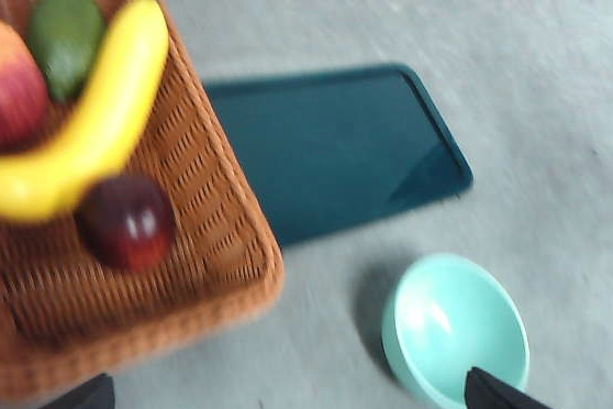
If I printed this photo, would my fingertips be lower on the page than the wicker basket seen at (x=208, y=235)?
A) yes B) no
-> A
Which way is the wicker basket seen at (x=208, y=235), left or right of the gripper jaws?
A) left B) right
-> A
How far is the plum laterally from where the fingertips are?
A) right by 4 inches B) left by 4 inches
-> B
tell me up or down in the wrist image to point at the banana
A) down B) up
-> B
